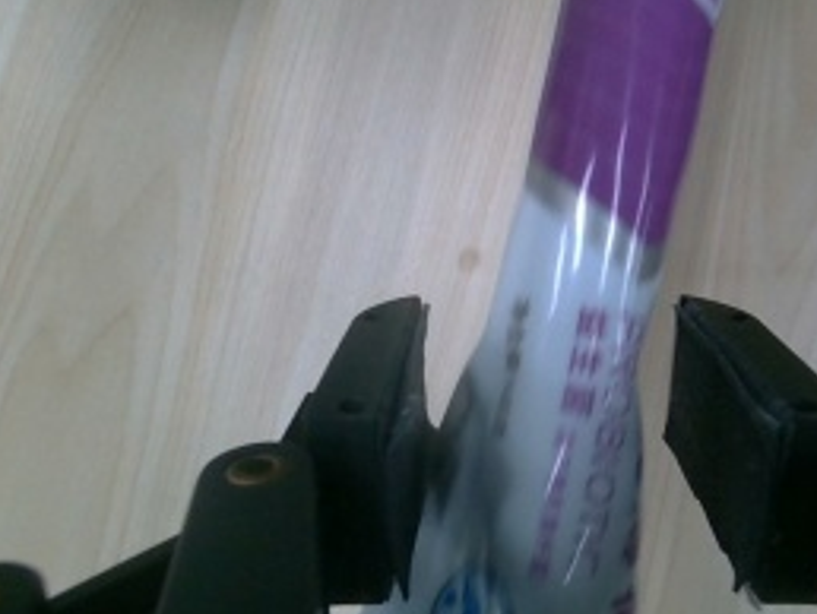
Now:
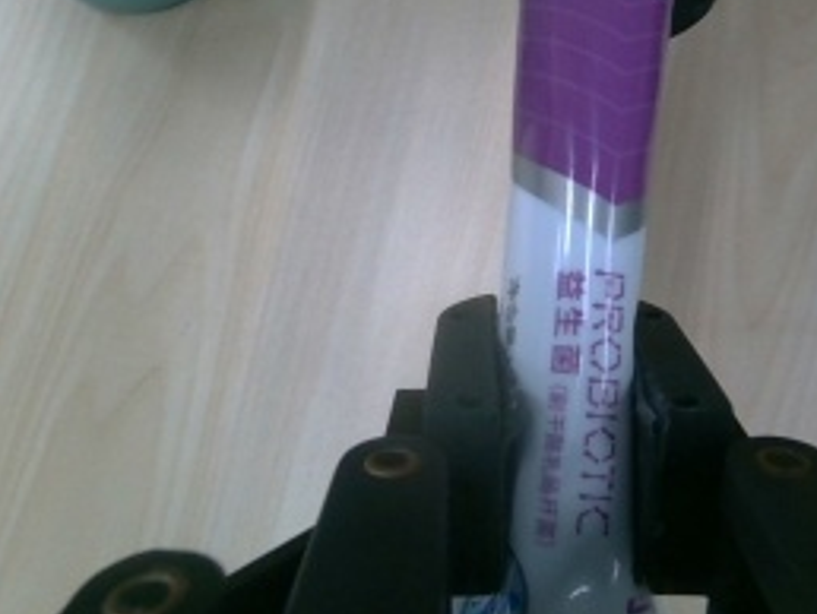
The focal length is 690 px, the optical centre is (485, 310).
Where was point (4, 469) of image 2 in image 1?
out of view
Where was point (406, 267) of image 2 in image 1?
[405, 201]
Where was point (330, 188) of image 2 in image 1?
[320, 112]
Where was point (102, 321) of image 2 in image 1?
[64, 257]
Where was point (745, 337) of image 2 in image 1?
[773, 281]
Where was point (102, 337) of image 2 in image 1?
[65, 274]
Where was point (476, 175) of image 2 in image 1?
[482, 100]
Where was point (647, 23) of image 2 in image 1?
moved
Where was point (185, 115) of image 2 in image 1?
[154, 27]
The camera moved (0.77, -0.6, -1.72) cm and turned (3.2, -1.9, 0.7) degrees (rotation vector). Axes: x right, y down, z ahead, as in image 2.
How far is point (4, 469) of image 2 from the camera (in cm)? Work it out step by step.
In image 1: out of view, so can't triangulate
Estimated depth ≈ 20.4 cm
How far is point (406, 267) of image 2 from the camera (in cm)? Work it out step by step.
In image 1: (405, 201)
Lens distortion: small
Corrected for the turn = (405, 201) rotated by (-3.2, 1.9, -0.7) degrees = (428, 241)
Disparity in y = 241 − 267 = -26 px
Pixels from centre = 241 − 310 = -69 px
Depth = (focal length × move down − pixels from centre × move ahead) / disparity = (690 × (-0.6) − (-69) × (-1.72)) / (-26) = (-414 − 118.68) / (-26) = -532.68 / (-26) = 20.5 cm
